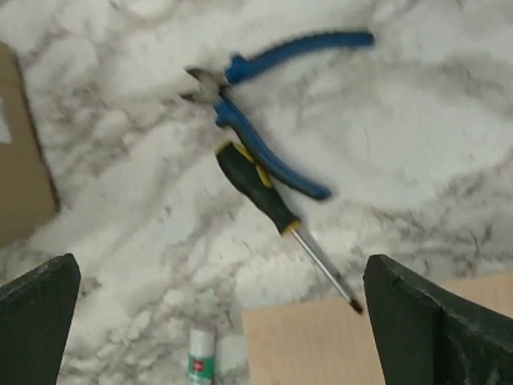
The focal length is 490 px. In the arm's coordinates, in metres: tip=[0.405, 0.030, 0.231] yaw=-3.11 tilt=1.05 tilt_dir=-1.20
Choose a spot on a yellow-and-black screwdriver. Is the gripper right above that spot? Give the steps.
Yellow-and-black screwdriver: at (243, 173)
Where the gripper would land: (391, 252)
Offset right in the image ~ -0.097 m
Offset up in the image ~ 0.059 m
Image right, in the arm's axes = (cos(yaw), sin(yaw)) = (cos(-3.11), sin(-3.11)) = (-1.000, -0.032)
Image up, in the arm's axes = (-sin(yaw), cos(yaw)) = (0.032, -1.000)
Move = offset right * image right + offset up * image up = -0.097 * (-1.000, -0.032) + 0.059 * (0.032, -1.000) = (0.099, -0.056) m
Goal = tip + move = (0.405, 0.030) + (0.099, -0.056) = (0.504, -0.026) m
Distance to move = sqrt(0.099**2 + (-0.056)**2) = 0.114 m
Lined up (within 0.02 m)? 0.114 >= 0.02, so no
